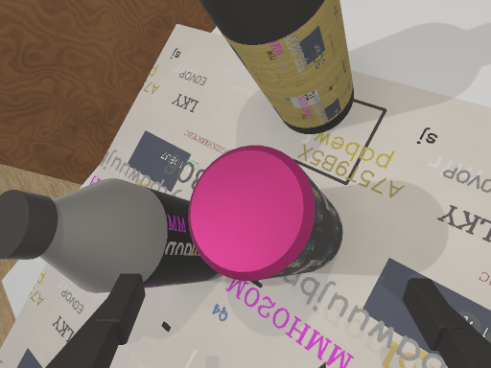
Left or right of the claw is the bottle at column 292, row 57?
right
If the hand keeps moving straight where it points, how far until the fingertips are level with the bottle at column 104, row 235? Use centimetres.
3.9
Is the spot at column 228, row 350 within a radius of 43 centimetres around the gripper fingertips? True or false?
true
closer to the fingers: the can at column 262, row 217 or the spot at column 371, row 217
can at column 262, row 217
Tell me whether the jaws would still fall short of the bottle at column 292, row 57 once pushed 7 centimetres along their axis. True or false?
true
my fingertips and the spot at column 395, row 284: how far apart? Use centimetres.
14.7
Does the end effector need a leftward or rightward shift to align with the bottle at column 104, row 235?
left
